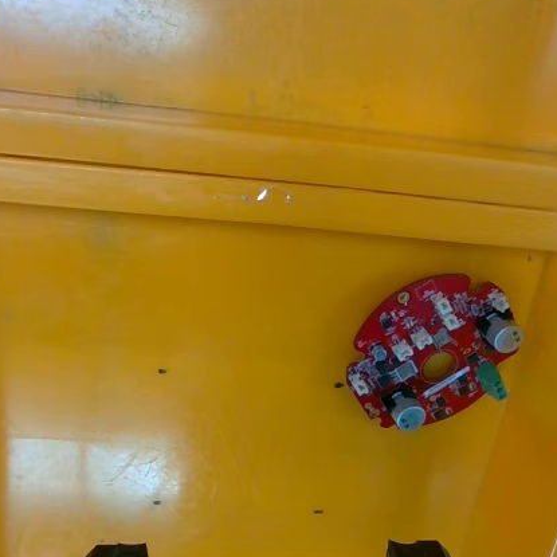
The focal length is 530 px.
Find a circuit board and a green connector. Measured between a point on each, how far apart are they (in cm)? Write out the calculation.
Circuit board: pixel (401, 342), depth ~ 26.5 cm
Green connector: pixel (489, 375), depth ~ 27.9 cm
Offset in the image plane ~ 5.3 cm
Depth offset = 27.9 - 26.5 = 1.4 cm
Total distance = sqrt(offset in the image plane**2 + depth offset**2) = sqrt(5.3**2 + 1.4**2) = 5.5 cm
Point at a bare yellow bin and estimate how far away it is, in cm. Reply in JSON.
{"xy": [180, 184], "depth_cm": 18.1}
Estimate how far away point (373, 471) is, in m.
0.309
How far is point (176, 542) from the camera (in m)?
0.316
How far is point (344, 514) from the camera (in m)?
0.319
